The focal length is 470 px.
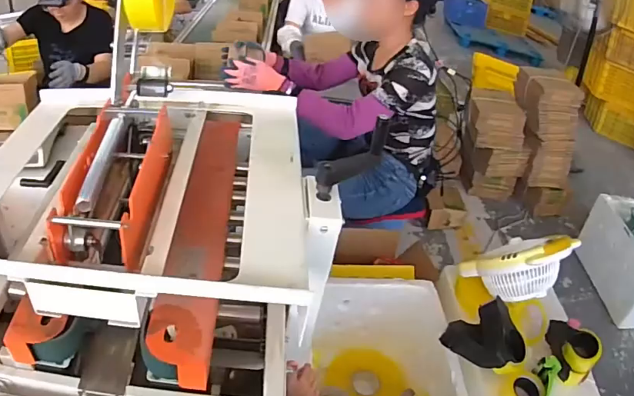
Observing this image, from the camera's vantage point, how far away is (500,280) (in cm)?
108.7

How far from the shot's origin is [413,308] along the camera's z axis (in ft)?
3.861

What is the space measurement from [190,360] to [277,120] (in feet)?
1.517

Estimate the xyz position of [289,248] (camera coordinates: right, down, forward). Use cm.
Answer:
(-3.5, 6.4, 60.1)

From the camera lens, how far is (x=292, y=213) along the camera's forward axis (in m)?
0.659

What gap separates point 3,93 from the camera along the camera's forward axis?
50.91 inches

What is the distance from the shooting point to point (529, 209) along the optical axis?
2353mm

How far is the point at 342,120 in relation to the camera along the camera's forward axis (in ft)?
4.271

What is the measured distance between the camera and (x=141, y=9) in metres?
0.629

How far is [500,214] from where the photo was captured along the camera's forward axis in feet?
7.493

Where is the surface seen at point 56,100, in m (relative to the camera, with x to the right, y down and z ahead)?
(-0.520, -0.213, 0.844)

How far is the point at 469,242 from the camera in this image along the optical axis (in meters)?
1.985

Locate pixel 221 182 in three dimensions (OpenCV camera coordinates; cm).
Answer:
(-18.2, -3.1, 89.0)
